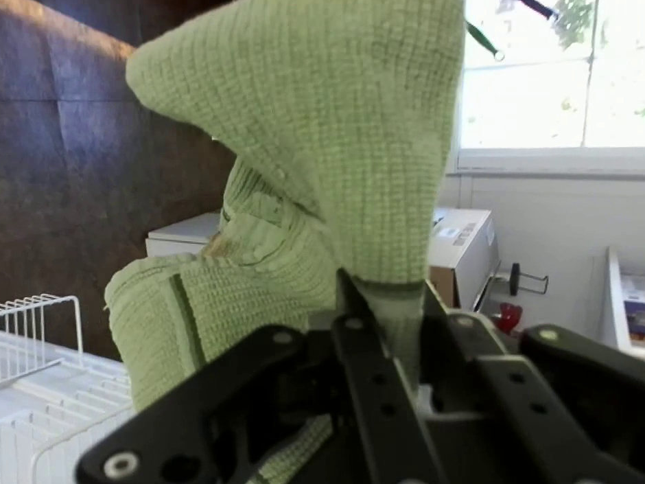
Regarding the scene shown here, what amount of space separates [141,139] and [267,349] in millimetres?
1318

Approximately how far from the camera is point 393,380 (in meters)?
0.098

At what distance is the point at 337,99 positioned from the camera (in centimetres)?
11.7

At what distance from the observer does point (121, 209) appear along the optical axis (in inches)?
49.65

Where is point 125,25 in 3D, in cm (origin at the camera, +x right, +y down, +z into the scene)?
(-51.1, -56.0, 127.5)

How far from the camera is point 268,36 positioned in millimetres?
116

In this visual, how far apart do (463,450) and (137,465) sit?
0.182ft

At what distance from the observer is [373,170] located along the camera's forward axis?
12.1cm

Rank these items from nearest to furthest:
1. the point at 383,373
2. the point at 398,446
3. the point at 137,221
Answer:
the point at 398,446
the point at 383,373
the point at 137,221

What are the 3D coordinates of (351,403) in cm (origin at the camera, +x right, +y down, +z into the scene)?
(0.5, 3.0, 9.3)

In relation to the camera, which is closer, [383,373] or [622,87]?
[383,373]

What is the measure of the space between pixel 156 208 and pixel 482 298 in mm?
887

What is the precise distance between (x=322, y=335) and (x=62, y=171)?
1.162 meters

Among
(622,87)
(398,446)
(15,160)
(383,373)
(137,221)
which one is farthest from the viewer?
(622,87)

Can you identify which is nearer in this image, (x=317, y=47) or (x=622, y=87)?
(x=317, y=47)

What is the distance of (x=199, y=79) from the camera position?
12.1 centimetres

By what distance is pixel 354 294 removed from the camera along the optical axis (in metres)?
0.139

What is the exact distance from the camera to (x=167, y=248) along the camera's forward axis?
1.298 m

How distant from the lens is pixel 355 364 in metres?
0.104

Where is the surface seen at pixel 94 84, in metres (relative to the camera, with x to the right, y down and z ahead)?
(-0.550, -0.381, 1.182)

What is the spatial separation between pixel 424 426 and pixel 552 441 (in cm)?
2.0

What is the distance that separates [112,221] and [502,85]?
1.361 m

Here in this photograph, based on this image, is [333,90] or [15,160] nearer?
[333,90]
